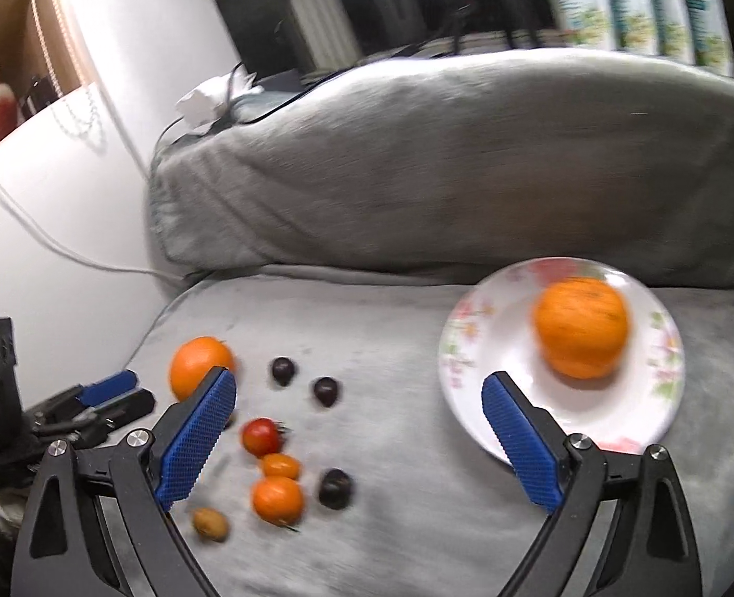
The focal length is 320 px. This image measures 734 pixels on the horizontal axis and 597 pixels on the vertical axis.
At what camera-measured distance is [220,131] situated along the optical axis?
12.48 inches

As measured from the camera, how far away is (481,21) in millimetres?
616

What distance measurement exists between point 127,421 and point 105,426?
1.8 centimetres

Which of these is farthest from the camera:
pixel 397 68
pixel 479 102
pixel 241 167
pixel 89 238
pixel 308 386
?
pixel 89 238

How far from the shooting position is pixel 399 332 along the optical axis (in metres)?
0.277

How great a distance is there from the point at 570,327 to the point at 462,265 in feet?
0.442

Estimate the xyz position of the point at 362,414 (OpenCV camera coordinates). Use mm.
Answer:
(-3, 88, 232)

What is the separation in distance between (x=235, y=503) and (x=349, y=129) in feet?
0.994

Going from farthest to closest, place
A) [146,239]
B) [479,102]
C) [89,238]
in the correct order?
[146,239] → [89,238] → [479,102]

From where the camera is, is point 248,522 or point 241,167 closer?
point 248,522

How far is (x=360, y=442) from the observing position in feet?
0.705

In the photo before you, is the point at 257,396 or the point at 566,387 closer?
the point at 566,387

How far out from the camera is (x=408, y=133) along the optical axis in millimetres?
204

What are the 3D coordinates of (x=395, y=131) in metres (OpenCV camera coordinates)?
(0.021, -0.119, 0.207)

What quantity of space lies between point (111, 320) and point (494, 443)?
1.614 feet

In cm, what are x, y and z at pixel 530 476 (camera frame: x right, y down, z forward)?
(4.5, 4.9, 6.9)

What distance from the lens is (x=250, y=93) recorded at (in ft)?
0.882

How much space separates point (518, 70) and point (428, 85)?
0.211 ft

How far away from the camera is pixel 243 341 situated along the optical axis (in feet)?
1.094

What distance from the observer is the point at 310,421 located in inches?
9.48

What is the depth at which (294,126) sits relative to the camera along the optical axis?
0.238 meters

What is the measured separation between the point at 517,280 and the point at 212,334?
0.337 m

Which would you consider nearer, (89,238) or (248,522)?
(248,522)
